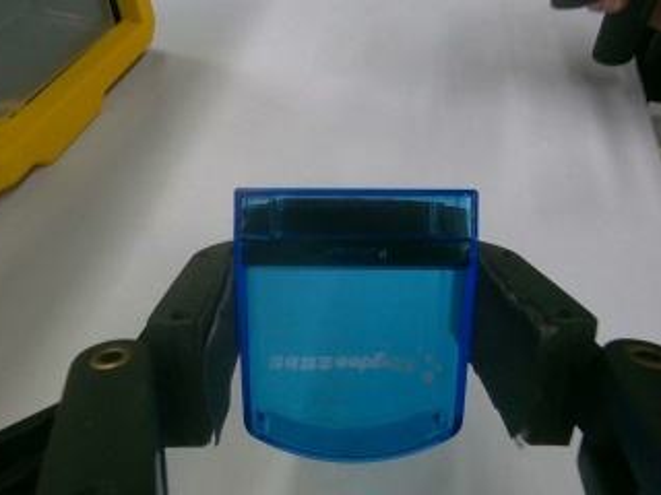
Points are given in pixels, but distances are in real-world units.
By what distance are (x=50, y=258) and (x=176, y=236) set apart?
0.188 ft

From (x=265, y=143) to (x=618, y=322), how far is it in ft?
0.647

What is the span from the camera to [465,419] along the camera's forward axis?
0.172m

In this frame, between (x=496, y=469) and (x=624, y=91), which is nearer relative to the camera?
(x=496, y=469)

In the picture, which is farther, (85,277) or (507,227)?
(507,227)

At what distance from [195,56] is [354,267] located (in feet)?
0.916

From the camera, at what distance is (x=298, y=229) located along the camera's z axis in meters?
0.082

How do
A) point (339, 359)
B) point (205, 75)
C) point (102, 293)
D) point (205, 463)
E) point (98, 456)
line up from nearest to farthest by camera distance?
point (98, 456)
point (339, 359)
point (205, 463)
point (102, 293)
point (205, 75)

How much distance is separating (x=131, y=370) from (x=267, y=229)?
0.033m

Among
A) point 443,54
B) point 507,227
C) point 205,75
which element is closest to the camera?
point 507,227

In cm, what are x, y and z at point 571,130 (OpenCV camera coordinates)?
(14.8, -7.2, 28.4)

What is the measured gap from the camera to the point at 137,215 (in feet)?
0.716

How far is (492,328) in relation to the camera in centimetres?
8.5

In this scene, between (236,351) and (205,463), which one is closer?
(236,351)

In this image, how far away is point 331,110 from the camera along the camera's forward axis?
280mm

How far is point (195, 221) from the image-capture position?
0.219m

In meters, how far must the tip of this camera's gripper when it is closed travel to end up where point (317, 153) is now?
0.154

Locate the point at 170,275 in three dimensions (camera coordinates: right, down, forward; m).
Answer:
(-0.073, 0.013, 0.200)

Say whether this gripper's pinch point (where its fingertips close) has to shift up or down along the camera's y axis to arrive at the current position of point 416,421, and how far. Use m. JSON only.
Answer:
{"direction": "down", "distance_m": 0.026}

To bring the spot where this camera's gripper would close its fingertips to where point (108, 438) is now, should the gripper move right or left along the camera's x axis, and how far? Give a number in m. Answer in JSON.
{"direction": "left", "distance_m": 0.030}

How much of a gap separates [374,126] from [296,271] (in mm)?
209

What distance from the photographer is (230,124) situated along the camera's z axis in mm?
265

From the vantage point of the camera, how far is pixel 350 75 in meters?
0.304

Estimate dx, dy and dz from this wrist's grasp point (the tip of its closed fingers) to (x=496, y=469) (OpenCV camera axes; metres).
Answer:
(0.056, 0.072, 0.049)

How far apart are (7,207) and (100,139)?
62 millimetres

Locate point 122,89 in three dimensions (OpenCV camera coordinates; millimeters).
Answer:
(-132, -100, 277)

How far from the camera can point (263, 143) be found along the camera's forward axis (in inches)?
10.12
